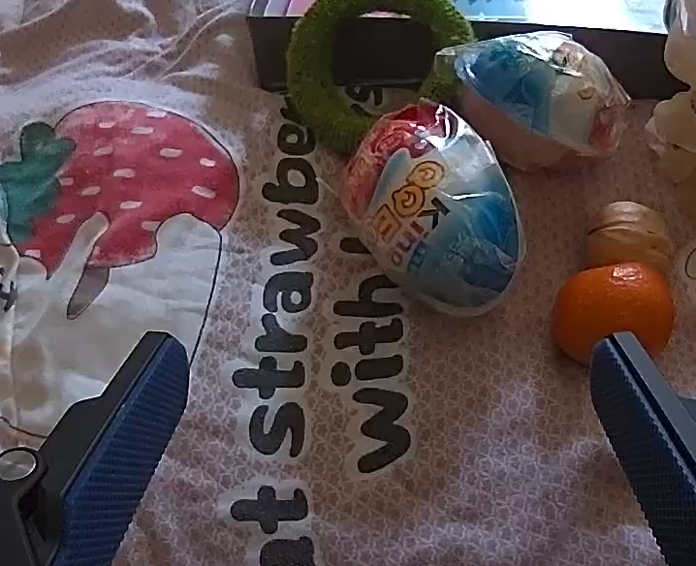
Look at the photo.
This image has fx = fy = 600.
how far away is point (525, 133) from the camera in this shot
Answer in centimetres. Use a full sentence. From where the picture was taken, point (525, 133) is about 18.9cm away.
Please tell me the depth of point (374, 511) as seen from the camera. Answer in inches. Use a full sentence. In camera coordinates, point (374, 511) has a depth of 6.5in.
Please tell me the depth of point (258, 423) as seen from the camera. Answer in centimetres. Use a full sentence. Looking through the camera, point (258, 423) is about 17.8cm away.
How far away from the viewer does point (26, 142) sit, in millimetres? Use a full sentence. The camera is separated from point (26, 142) by 239mm.
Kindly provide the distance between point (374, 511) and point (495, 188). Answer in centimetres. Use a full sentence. Point (495, 188) lies at a distance from point (374, 511) of about 10.1cm.
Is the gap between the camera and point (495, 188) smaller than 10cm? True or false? false
